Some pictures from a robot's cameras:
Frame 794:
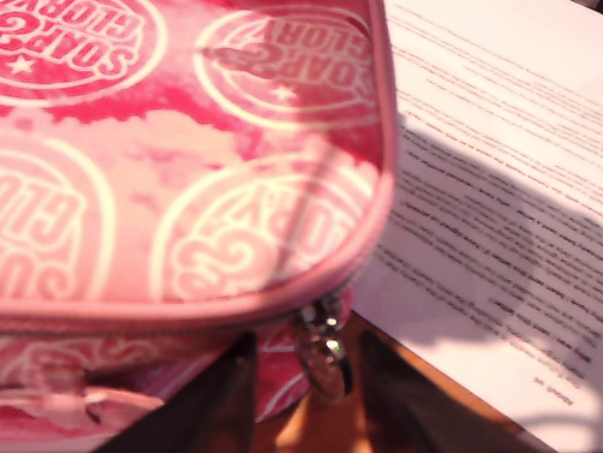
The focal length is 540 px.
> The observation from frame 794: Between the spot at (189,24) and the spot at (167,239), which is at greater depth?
the spot at (189,24)
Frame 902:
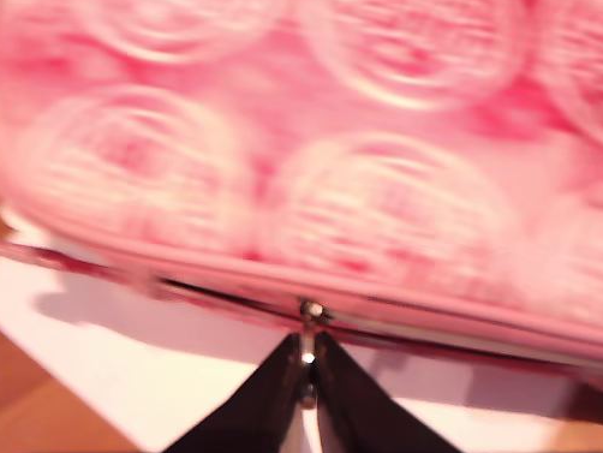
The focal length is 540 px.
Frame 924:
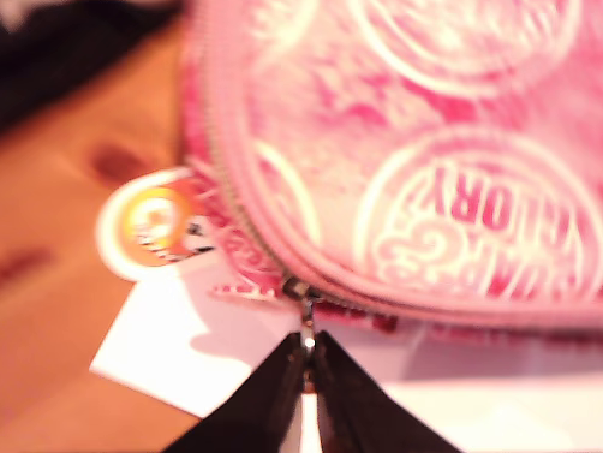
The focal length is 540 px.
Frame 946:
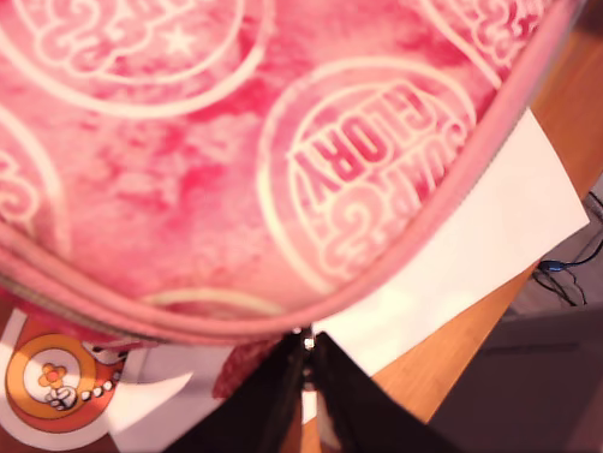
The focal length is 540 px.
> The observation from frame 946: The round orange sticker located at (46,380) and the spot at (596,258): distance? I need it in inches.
approximately 49.3 inches
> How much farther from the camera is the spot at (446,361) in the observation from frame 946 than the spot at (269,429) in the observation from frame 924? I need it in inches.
5.0 inches
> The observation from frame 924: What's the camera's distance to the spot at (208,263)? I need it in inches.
approximately 8.3 inches
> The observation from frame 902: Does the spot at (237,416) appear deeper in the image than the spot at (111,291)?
no
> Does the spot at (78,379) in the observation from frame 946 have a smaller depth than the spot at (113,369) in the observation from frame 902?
yes
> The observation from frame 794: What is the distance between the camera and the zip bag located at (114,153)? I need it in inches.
approximately 4.5 inches
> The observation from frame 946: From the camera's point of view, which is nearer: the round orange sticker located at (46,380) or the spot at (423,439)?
the spot at (423,439)
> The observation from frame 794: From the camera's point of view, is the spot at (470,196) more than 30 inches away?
no
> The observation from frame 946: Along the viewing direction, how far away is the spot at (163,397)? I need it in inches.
approximately 7.2 inches
